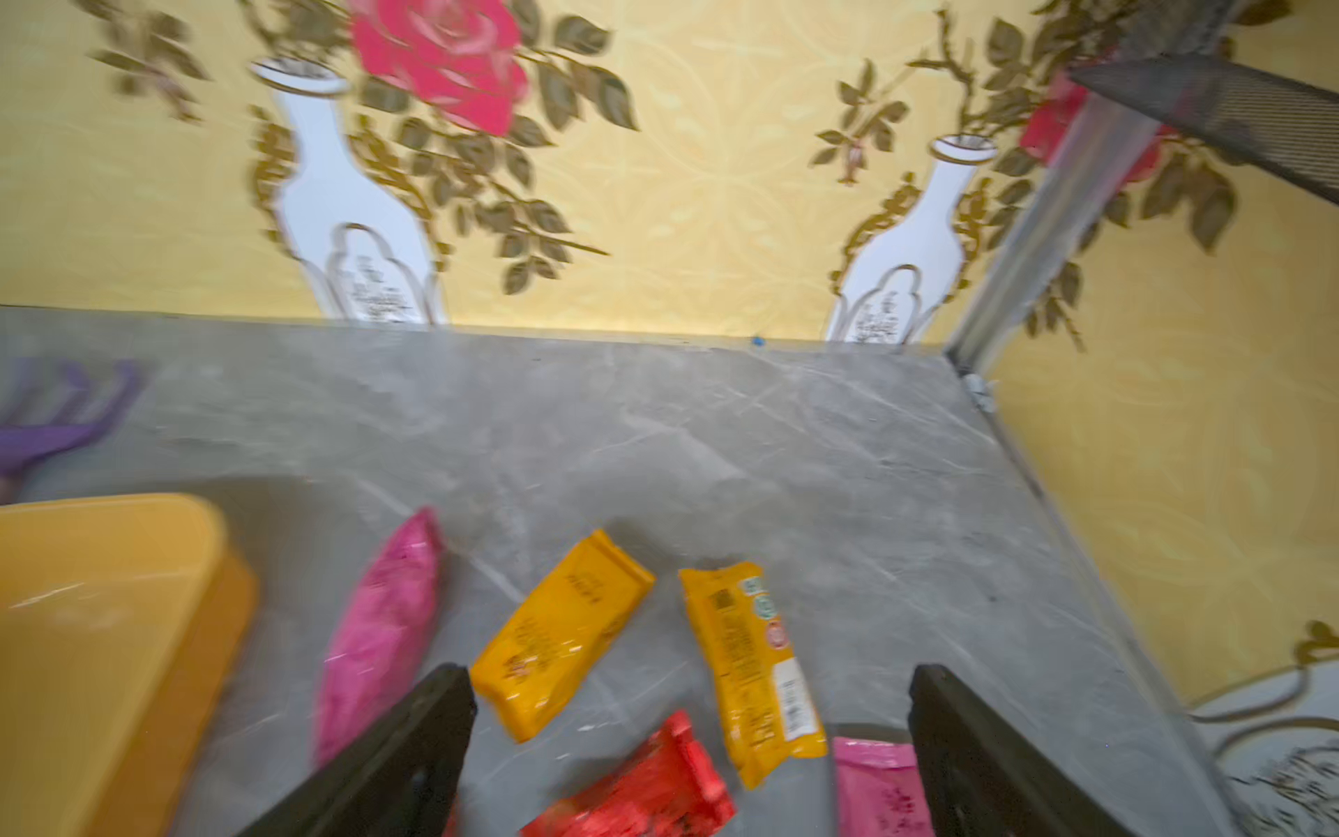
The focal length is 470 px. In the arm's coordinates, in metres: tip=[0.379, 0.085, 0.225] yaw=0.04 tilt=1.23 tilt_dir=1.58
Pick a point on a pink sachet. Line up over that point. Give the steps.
Pink sachet: pixel (383, 635)
Where the gripper would land: (644, 815)
Gap right in the image ≈ -0.148 m
Gap up in the image ≈ 0.069 m
Image right, in the arm's axes = (cos(yaw), sin(yaw)) = (cos(0.04), sin(0.04)) = (0.999, 0.040)
Image up, in the arm's axes = (-sin(yaw), cos(yaw)) = (-0.040, 0.999)
Move = gap right × image right + gap up × image up = -0.148 × (0.999, 0.040) + 0.069 × (-0.040, 0.999) = (-0.151, 0.063) m
Target = tip + move = (0.379, 0.085) + (-0.151, 0.063) = (0.228, 0.148) m
Distance to move = √((-0.151)² + 0.063²) = 0.164 m
Already lined up (within 0.02 m)? 0.164 ≥ 0.02, so no
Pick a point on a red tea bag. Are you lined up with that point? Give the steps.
Red tea bag: pixel (662, 797)
Where the gripper would land: (644, 815)
Gap right in the image ≈ 0.009 m
Gap up in the image ≈ 0.008 m
Image right, in the arm's axes = (cos(yaw), sin(yaw)) = (cos(0.04), sin(0.04)) = (0.999, 0.040)
Image up, in the arm's axes = (-sin(yaw), cos(yaw)) = (-0.040, 0.999)
Move = gap right × image right + gap up × image up = 0.009 × (0.999, 0.040) + 0.008 × (-0.040, 0.999) = (0.009, 0.008) m
Target = tip + move = (0.379, 0.085) + (0.009, 0.008) = (0.388, 0.093) m
Distance to move = √(0.009² + 0.008²) = 0.012 m
Lined up (within 0.02 m)? 0.012 < 0.02, so yes
